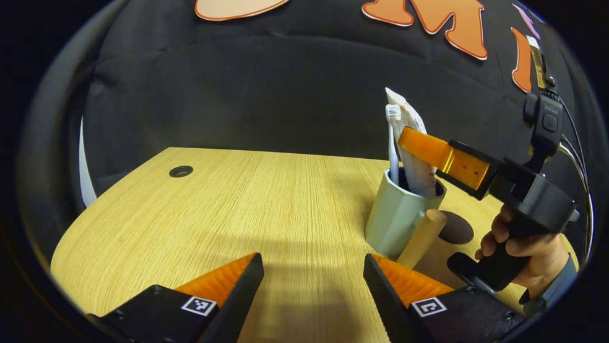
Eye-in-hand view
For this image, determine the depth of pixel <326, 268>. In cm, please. 21.1cm
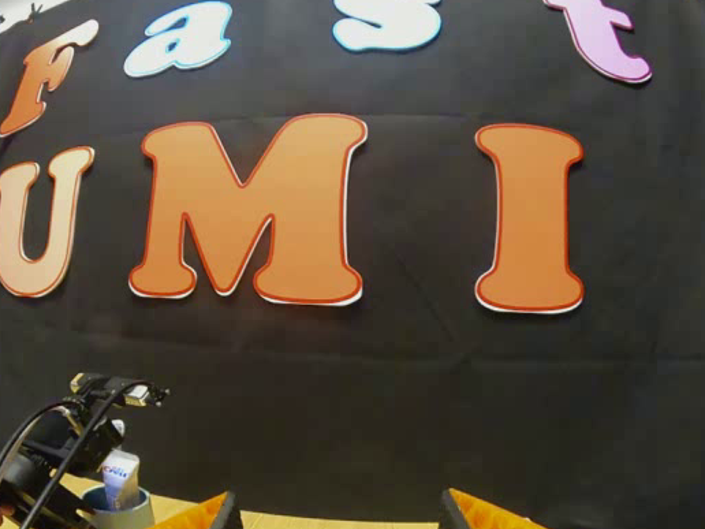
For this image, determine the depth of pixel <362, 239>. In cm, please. 65.0cm
